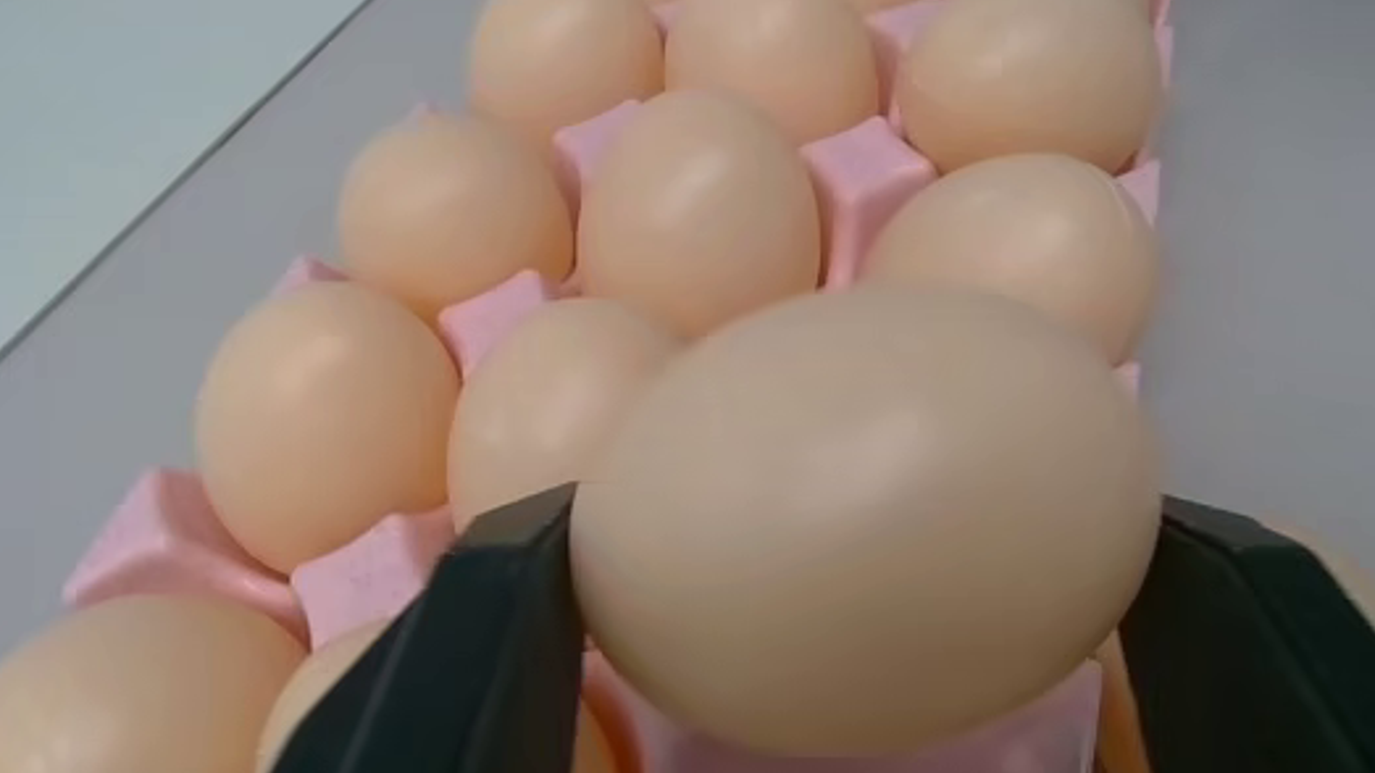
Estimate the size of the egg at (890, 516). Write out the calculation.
Real size ≈ 4.8 cm
Edge pixels: (577, 579), (1155, 463)
Size in pixels = √((1155 - 577)² + (579 - 463)²) = 590 px
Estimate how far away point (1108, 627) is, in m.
0.083
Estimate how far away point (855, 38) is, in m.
0.179
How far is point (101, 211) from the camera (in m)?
0.235
